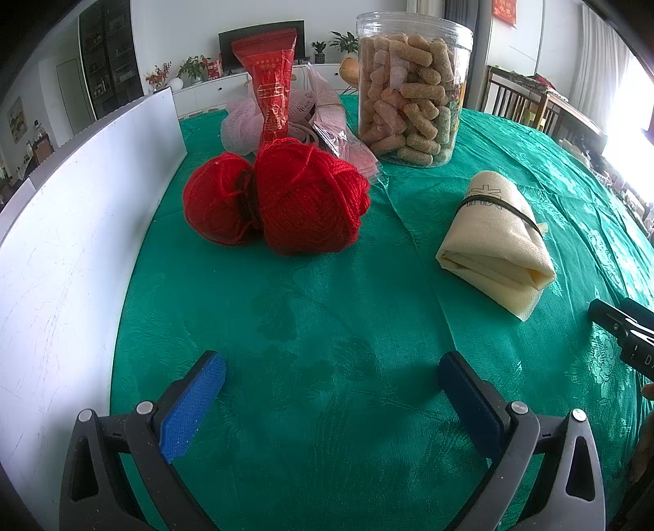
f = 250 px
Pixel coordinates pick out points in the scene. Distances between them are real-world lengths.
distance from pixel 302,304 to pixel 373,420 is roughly 6.6 cm
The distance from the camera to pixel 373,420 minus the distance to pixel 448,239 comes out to -3.8 cm.
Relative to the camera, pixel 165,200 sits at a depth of 19.0 cm.
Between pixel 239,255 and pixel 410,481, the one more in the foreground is pixel 410,481.
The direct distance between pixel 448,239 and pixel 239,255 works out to 12.5 cm.
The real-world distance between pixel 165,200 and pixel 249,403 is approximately 19.8 cm.
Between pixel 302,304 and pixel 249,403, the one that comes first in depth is pixel 249,403.
